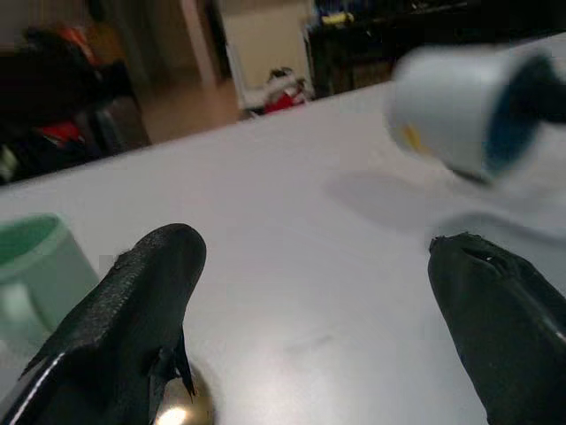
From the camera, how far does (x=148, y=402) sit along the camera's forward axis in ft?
0.229

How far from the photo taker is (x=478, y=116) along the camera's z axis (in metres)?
0.211

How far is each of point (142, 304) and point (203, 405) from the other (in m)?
0.168

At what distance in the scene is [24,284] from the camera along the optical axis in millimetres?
220

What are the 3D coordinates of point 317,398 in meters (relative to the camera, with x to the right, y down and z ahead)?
(0.018, 0.102, 0.197)

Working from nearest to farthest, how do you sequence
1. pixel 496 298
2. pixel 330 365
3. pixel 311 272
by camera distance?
pixel 496 298, pixel 330 365, pixel 311 272

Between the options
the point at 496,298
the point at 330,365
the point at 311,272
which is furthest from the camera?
the point at 311,272

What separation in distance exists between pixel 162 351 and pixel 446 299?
2.63 inches

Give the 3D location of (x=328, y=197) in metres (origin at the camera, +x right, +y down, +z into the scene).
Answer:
(0.044, -0.017, 0.368)

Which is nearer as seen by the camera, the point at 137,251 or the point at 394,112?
the point at 137,251

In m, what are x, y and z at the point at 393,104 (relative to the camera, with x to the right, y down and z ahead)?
(0.079, -0.080, 0.261)

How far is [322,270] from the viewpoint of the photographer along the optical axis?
281mm

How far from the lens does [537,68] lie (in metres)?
0.216

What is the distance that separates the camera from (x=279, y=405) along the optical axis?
0.198 metres

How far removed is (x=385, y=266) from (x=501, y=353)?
0.672 feet

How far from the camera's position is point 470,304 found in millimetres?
78

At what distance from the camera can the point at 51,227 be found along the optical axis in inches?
10.25

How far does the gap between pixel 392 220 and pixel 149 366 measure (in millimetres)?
279

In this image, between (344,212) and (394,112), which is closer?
(394,112)

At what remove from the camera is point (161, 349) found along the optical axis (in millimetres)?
73

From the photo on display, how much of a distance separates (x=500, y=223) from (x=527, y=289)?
0.259 m

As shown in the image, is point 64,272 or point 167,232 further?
point 64,272

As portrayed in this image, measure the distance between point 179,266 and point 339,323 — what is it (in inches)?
6.83
